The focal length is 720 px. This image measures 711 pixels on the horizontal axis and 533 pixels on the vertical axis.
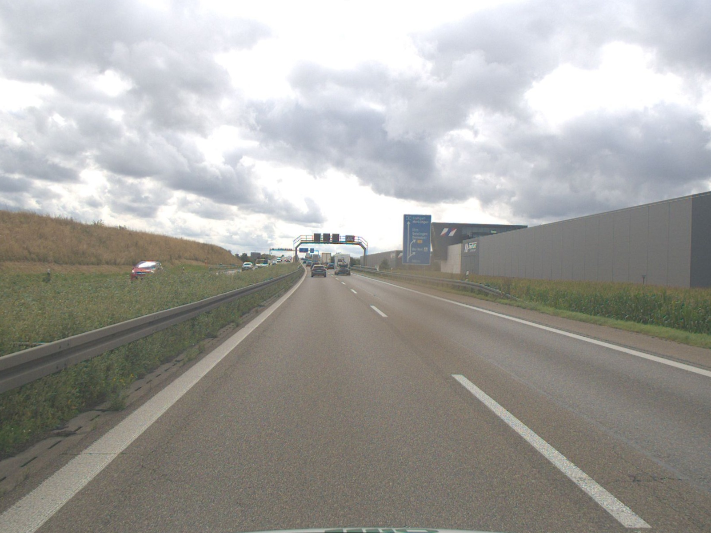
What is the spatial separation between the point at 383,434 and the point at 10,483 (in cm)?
311

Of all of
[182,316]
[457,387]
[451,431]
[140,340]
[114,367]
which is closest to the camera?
[451,431]

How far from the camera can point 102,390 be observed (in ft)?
26.1

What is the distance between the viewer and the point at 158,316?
36.3ft

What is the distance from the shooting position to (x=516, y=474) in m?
5.53

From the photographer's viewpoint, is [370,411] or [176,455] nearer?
[176,455]

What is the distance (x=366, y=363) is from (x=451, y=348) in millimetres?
2884

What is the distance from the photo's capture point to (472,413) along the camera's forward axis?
7.60m

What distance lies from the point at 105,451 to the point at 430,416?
325cm

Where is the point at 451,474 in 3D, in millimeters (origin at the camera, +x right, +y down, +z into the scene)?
(699, 1452, 5272)

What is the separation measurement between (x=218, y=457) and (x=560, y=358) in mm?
7964

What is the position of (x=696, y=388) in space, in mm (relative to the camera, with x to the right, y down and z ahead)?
(4422, 1511, 9401)

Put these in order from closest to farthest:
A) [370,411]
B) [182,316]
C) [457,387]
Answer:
[370,411]
[457,387]
[182,316]

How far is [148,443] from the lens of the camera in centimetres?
619

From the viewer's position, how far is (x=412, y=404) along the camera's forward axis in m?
7.91

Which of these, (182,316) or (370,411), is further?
(182,316)

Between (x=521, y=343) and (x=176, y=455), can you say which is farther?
(x=521, y=343)

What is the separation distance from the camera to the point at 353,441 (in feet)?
20.9

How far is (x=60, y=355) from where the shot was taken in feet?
23.4

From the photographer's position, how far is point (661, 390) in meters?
9.27

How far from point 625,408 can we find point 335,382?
3605 mm

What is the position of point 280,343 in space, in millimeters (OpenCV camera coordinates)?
(-1511, 1461, 14366)

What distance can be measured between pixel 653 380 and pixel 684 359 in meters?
2.90
